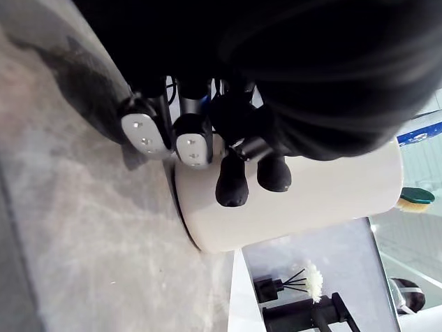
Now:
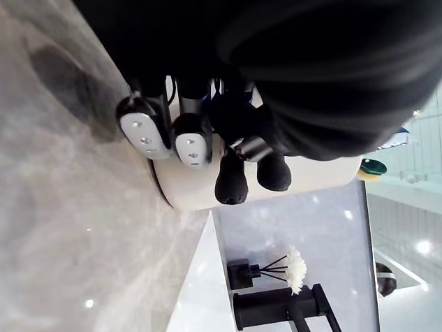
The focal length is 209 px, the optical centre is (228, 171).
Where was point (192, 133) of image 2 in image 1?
moved
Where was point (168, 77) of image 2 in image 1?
on the gripper
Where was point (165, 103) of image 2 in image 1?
on the gripper
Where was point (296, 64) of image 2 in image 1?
on the gripper
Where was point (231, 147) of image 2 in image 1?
on the gripper
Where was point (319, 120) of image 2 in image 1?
on the gripper
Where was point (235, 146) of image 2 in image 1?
on the gripper
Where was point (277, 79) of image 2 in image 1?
on the gripper
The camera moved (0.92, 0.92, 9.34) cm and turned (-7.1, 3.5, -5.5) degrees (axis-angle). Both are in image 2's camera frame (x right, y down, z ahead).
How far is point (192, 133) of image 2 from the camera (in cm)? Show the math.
In image 1: it moved, so can't triangulate
Estimated depth: about 8.7 cm
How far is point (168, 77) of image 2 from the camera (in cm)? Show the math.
In image 1: it moves with the camera, so can't triangulate
Estimated depth: about 10.0 cm
